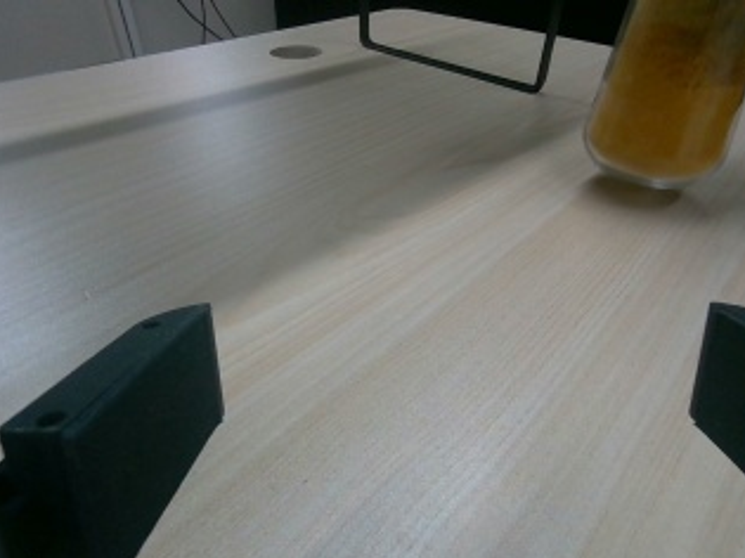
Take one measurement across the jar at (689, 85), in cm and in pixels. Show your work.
Real size ≈ 7.0 cm
Edges: (611, 58), (741, 104)
Apparent size = √((741 - 611)² + (104 - 58)²) = 138 px
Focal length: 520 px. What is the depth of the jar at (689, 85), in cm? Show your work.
Depth = focal length · real size / apparent size = 520 · 7.0 / 138 = 26.4 cm
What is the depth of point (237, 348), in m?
0.198
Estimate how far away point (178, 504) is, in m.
0.148
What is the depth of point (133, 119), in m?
0.372
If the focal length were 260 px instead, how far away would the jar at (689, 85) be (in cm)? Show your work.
Depth = focal length · real size / apparent size = 260 · 7.0 / 138 = 13.2 cm
